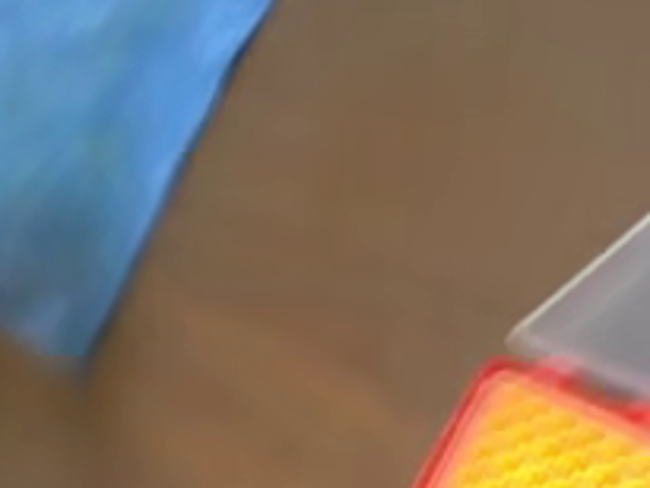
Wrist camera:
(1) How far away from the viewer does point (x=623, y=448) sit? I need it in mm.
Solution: 288 mm
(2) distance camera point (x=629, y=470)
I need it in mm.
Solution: 285 mm
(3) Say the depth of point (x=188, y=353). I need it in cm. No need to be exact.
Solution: 48 cm
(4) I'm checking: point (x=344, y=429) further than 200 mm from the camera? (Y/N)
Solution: Y
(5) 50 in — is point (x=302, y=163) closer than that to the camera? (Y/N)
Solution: Y
